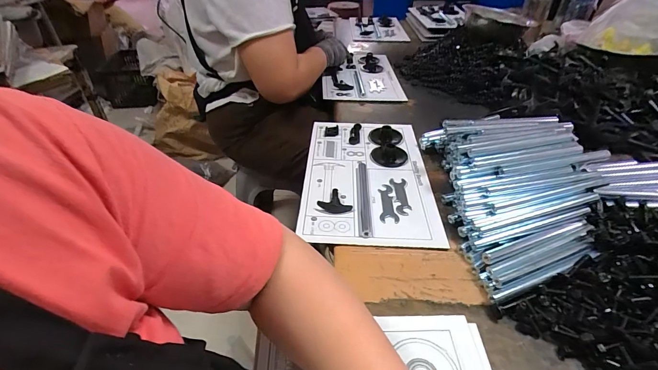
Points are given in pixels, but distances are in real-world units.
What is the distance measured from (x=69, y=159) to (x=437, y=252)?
44.1 centimetres

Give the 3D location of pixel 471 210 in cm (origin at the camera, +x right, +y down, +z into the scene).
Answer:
(21.2, 3.8, 49.4)

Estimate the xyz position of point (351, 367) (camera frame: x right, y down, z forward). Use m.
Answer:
(0.017, 0.138, 0.251)

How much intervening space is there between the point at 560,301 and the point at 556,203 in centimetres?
15.0

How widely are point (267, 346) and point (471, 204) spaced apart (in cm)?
34.7

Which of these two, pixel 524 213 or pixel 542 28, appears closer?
pixel 524 213

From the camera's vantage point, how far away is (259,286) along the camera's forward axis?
0.273 metres

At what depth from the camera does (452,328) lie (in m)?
0.362

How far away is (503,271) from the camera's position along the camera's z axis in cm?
42.2

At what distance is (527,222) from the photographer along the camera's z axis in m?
0.469

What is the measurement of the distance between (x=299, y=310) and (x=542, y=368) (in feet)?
0.955

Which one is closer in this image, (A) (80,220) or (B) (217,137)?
(A) (80,220)

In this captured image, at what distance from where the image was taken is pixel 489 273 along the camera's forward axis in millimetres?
430

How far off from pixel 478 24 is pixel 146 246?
3.560 ft

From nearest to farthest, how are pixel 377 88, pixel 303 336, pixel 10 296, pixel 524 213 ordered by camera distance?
1. pixel 10 296
2. pixel 303 336
3. pixel 524 213
4. pixel 377 88

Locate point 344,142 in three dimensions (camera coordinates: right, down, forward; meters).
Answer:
(0.033, -0.092, 0.713)

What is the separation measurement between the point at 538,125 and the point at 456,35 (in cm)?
59.1

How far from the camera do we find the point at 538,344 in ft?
1.252

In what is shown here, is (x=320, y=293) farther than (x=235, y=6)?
No

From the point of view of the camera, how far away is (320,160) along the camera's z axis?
2.142 feet

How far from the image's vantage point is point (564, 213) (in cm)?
47.1

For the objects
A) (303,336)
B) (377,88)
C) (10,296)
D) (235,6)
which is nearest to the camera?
(10,296)

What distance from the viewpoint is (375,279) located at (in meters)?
0.442
